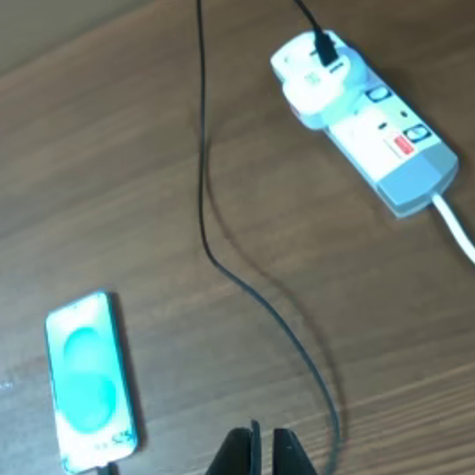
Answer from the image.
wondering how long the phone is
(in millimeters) 147 millimetres.
